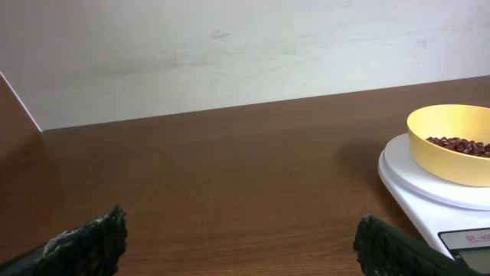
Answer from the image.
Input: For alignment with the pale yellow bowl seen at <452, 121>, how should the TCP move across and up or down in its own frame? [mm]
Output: Go 272 millimetres to the right and 51 millimetres down.
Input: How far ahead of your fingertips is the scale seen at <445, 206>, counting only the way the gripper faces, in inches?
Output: About 5.2 inches along the axis.
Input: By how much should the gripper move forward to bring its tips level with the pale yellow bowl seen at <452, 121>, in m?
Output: About 0.231 metres along the axis.
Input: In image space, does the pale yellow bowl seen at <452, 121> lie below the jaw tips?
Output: No.
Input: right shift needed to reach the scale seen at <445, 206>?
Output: yes
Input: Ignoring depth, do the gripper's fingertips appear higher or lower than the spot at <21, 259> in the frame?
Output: In the frame, the gripper's fingertips appear higher than the spot at <21, 259>.
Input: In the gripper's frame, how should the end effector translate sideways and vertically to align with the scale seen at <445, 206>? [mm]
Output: To center the scale seen at <445, 206> on the tool axis, the gripper moves 213 millimetres to the right and 109 millimetres down.
